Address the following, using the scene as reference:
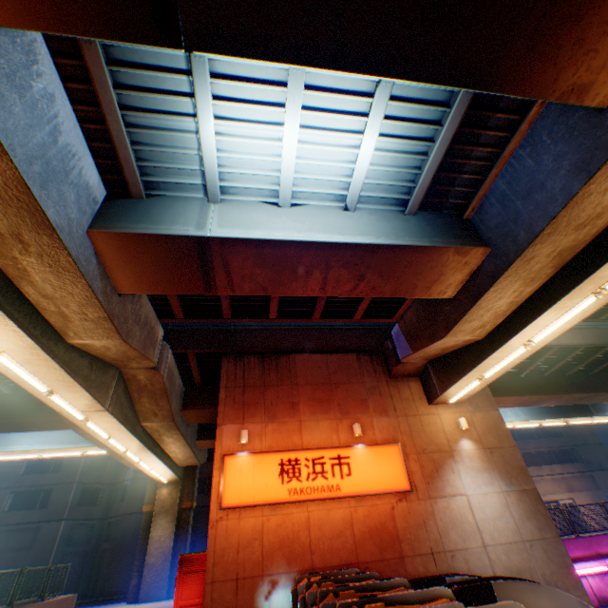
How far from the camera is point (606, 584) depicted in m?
13.7

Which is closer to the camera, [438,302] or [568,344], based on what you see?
[438,302]

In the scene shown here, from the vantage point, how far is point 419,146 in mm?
7359

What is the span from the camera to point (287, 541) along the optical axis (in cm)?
976

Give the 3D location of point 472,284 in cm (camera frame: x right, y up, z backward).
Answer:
(478, 55, -862)

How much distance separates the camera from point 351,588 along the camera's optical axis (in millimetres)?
6137

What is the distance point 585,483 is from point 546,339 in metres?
43.7

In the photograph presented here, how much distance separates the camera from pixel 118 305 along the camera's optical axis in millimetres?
7973

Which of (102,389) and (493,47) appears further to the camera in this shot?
(102,389)

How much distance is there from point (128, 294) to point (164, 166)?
12.3ft

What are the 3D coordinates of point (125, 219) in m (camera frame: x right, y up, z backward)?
(-4.01, 1.89, -6.85)

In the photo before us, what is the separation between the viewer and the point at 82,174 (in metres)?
6.25

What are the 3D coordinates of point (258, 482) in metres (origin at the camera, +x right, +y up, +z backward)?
(-1.56, -6.16, -10.51)

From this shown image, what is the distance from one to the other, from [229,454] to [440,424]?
28.4ft

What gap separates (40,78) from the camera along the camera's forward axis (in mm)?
5012

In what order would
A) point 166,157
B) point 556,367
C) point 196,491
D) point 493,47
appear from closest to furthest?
point 493,47 < point 166,157 < point 556,367 < point 196,491

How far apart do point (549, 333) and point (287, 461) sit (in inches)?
373

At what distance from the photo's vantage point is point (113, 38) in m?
4.14

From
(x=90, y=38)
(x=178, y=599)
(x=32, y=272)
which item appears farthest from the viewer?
(x=178, y=599)

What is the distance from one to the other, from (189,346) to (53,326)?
6.26m

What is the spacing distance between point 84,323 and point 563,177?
11265mm

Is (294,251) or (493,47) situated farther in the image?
(294,251)

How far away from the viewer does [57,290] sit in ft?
21.8
